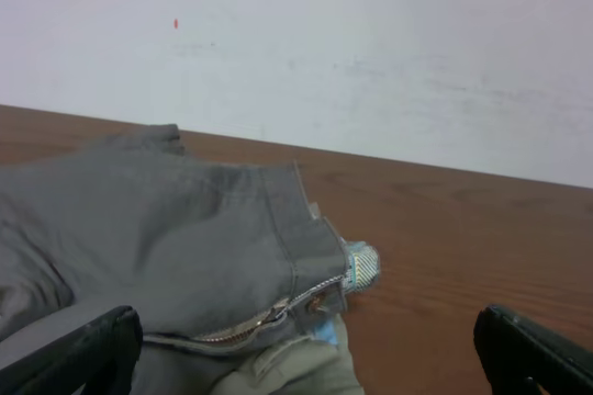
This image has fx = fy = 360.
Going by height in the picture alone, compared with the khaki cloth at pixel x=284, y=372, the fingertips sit higher.
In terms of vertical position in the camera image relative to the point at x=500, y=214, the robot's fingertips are further down.
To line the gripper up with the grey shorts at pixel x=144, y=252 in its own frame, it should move 0.128 m to the left and 0.088 m down.
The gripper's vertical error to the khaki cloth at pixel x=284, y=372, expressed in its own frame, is 0.118 m down.
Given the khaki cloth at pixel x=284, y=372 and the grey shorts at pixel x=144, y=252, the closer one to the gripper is the khaki cloth.
